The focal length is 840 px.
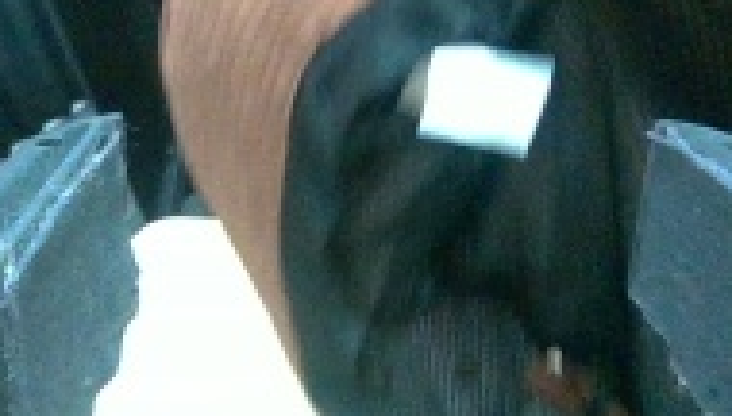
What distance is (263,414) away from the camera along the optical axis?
1.582 feet

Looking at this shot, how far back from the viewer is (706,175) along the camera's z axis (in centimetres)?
9.2

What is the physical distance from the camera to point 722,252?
90 millimetres

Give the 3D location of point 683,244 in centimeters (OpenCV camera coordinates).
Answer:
(3.6, 0.4, 9.8)

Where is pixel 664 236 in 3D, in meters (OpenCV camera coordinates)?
(0.035, 0.003, 0.102)

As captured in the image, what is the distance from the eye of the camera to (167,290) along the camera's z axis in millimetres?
611

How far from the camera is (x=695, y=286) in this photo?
0.096 m

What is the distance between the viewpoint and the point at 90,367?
89mm

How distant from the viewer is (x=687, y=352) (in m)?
0.099

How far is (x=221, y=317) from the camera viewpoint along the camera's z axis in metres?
0.567

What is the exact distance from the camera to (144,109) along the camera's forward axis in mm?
1551
